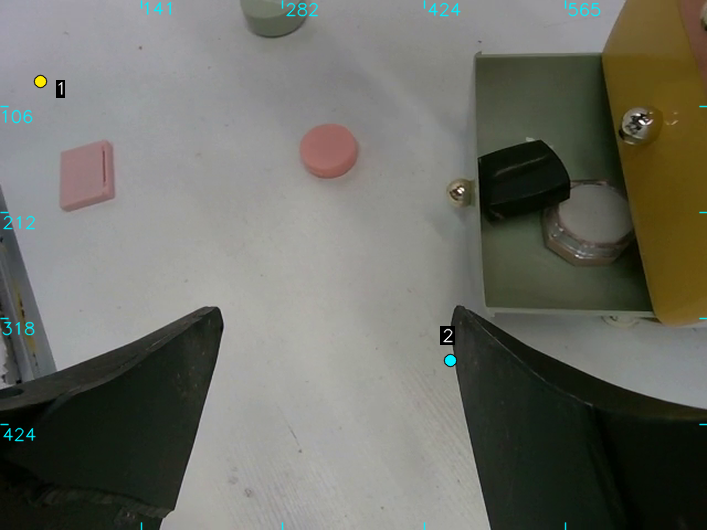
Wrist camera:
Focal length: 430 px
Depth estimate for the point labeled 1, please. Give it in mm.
Approximately 531 millimetres.
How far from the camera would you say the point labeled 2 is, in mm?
Approximately 346 millimetres.
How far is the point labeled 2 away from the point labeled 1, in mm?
Approximately 588 millimetres.
